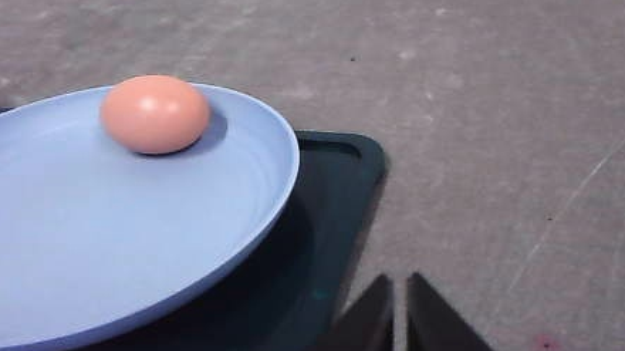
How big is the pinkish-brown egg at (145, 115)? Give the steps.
True size ≈ 5.6 cm
Edge pixels: (100, 115), (209, 115)
Size in the image = 209 - 100 = 109 px
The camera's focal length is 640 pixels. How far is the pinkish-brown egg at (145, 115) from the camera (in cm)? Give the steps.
Depth = focal length * true size / size in the image = 640 * 5.6 / 109 = 32.9 cm
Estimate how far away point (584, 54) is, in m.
0.470
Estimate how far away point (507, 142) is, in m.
0.377
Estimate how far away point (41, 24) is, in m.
0.555
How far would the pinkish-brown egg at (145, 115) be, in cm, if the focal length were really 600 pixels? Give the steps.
Depth = focal length * true size / size in the image = 600 * 5.6 / 109 = 30.8 cm
